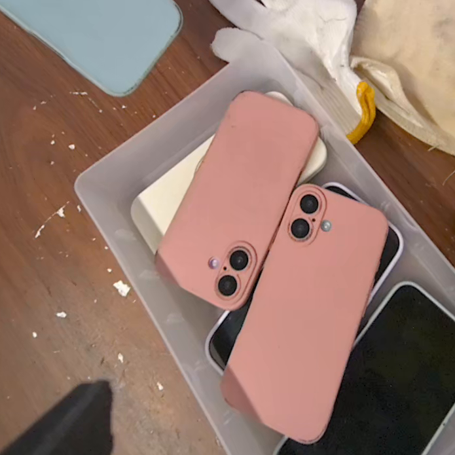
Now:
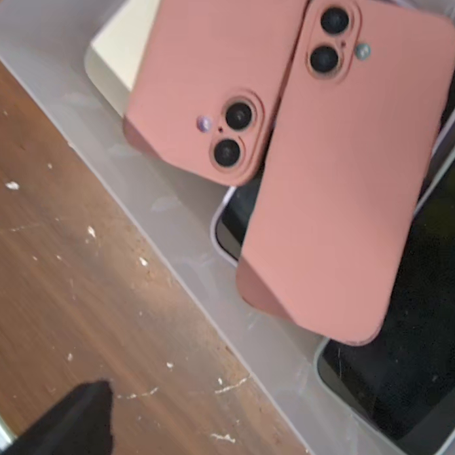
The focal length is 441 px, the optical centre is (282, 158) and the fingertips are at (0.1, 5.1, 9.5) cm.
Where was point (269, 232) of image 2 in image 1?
[250, 346]
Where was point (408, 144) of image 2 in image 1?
[351, 290]
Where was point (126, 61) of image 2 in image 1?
[163, 212]
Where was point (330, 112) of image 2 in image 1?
[301, 263]
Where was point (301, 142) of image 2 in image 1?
[280, 282]
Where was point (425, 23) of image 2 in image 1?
[367, 211]
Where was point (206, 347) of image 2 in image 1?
out of view
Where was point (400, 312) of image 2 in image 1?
[340, 420]
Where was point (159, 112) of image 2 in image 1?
[182, 250]
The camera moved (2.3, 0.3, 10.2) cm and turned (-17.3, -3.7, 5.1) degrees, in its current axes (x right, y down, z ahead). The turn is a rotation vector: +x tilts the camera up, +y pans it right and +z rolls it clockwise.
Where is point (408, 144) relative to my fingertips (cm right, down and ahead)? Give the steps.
In image 1: (351, 290)
Lens distortion: small, but non-square pixels can throw off triangulation
Depth by eye ≈ 20.2 cm
Right of the camera = (x − centre x) × depth ÷ focal length = (408 − 282) × 20.2 ÷ 441 = 5.8 cm
Down from the camera = (y − centre y) × depth ÷ focal length = (144 − 158) × 20.2 ÷ 441 = -0.6 cm
Offset = (right, down, depth) − fingertips = (5.8, -0.6, 20.2) − (0.1, 5.1, 9.5) = (5.7, -5.7, 10.7) cm
Between the fingers? no
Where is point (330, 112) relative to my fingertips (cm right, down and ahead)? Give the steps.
In image 1: (301, 263)
Lens distortion: small, but non-square pixels can throw off triangulation
Depth by eye ≈ 20.8 cm
Right of the camera ≈ 2.3 cm
Down from the camera ≈ -2.0 cm
Offset = (right, down, depth) − fingertips = (2.3, -2.0, 20.8) − (0.1, 5.1, 9.5) = (2.2, -7.1, 11.3) cm
Between the fingers? no
